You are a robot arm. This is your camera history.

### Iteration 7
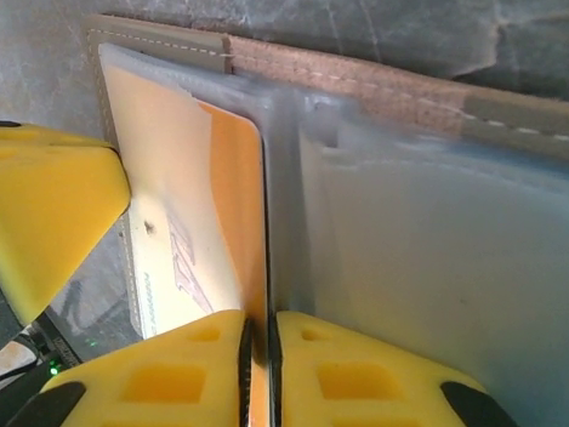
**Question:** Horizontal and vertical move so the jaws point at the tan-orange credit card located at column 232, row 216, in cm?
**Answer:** left: 0.6 centimetres and up: 2.2 centimetres


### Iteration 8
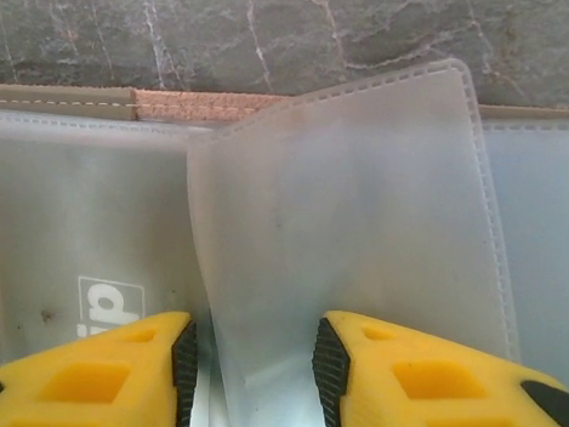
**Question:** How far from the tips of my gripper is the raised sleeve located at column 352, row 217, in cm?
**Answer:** approximately 3.0 centimetres


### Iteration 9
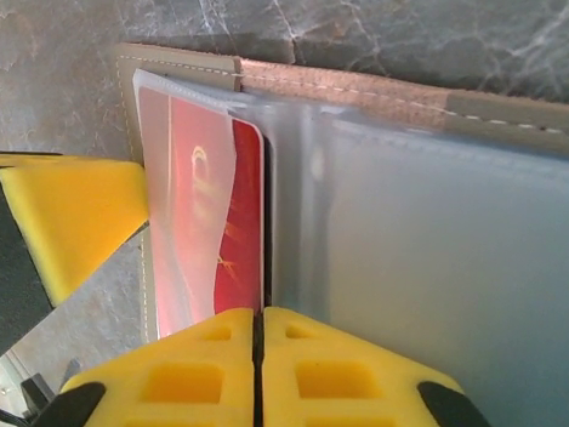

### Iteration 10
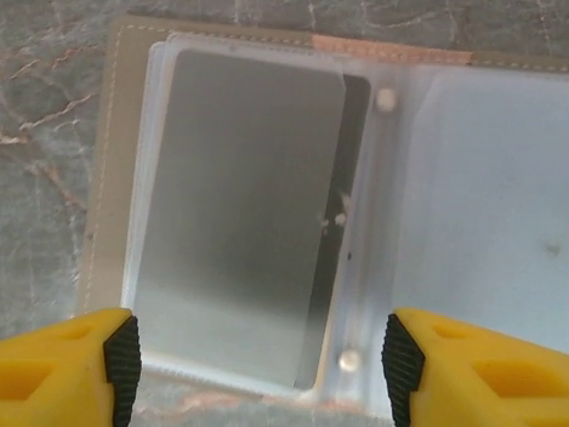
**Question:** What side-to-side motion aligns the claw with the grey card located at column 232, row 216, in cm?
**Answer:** left: 0.8 centimetres


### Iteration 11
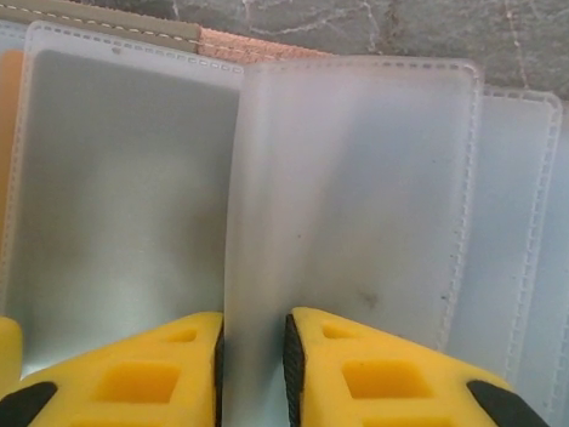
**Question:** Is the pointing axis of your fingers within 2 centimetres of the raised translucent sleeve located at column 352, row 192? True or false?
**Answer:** false

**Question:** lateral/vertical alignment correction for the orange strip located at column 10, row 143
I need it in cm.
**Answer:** left: 5.2 centimetres and up: 3.1 centimetres

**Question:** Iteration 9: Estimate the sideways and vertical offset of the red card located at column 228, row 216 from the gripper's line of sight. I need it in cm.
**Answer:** left: 0.7 centimetres and up: 1.5 centimetres

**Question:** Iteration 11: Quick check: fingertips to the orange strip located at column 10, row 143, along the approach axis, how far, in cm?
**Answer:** approximately 2.0 centimetres

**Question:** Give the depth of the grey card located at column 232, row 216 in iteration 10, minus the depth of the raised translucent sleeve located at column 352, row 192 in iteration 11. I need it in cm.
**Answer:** 4.6 centimetres

